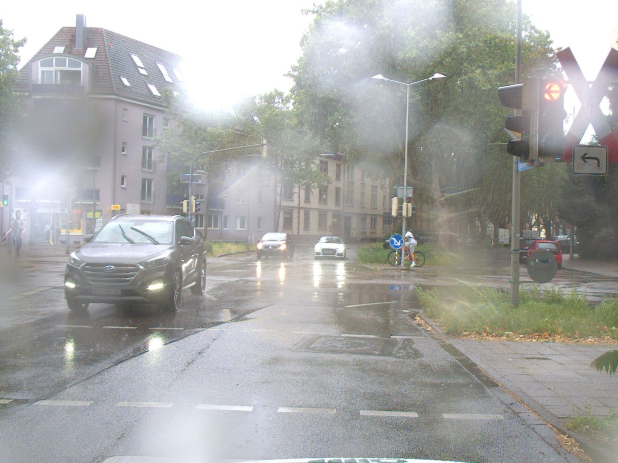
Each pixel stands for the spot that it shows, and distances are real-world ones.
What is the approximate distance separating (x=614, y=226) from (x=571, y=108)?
44.6 m

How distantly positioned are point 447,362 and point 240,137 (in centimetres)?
5067

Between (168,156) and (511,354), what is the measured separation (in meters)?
53.8

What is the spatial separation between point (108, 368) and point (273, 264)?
24.5 meters

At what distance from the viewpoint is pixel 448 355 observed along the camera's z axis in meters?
7.74

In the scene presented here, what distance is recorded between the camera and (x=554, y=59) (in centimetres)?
693

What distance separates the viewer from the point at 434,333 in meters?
10.1

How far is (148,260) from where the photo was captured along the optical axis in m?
10.8

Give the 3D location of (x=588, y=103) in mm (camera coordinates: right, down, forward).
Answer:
(3139, -1372, 6926)

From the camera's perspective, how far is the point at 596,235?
45.5m

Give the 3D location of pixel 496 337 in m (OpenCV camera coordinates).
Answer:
(2.74, 1.48, 9.05)

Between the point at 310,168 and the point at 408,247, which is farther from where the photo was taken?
the point at 310,168

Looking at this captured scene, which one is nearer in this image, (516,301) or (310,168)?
(516,301)

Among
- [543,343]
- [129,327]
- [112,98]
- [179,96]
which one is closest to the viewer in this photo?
[543,343]

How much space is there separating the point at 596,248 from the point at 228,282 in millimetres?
36590

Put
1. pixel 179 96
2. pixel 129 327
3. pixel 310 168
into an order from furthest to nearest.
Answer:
pixel 310 168 > pixel 179 96 > pixel 129 327

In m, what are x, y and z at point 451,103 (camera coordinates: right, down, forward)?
(7.61, -6.50, 33.08)

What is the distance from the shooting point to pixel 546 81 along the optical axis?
6.97 metres

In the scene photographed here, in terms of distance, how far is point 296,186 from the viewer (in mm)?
64290

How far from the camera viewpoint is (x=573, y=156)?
6.92 metres

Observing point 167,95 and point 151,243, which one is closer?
point 151,243

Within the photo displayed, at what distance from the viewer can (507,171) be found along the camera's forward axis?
7277mm

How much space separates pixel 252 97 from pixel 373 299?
34.7 meters
